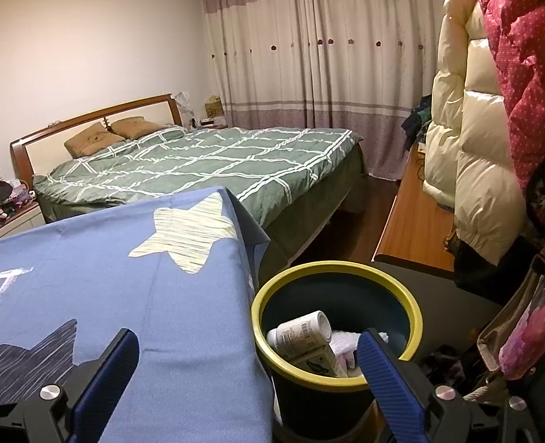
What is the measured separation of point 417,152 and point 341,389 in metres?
1.771

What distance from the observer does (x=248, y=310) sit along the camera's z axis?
0.327 m

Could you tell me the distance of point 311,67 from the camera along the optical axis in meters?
2.802

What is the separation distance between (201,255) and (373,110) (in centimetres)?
281.5

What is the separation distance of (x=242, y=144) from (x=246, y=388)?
1900 millimetres

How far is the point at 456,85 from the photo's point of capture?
34.9 cm

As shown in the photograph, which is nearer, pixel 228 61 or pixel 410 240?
pixel 410 240

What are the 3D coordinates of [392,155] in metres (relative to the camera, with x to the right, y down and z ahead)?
(1.238, -0.697, 2.754)

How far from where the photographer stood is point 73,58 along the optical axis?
1.949m

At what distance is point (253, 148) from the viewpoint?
1.833 meters

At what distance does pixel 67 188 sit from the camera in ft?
5.080

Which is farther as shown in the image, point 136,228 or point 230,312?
point 136,228

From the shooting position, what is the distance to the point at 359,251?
71.95 inches

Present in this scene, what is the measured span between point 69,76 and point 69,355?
111.94 inches

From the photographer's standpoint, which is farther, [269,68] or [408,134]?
[269,68]

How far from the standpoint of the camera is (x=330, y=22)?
2482mm

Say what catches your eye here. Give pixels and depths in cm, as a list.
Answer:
- wooden desk (415,215): 88.4 cm
- table (137,276): 37.9 cm
- printed carton (321,361): 35.1 cm
- white labelled bottle (300,330): 35.9 cm

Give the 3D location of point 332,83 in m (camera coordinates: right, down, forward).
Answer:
(0.652, -1.469, 2.785)
